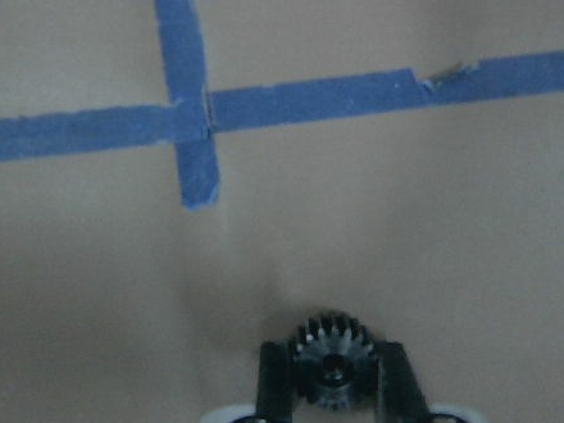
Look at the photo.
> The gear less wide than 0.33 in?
no
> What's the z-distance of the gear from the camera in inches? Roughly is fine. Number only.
6
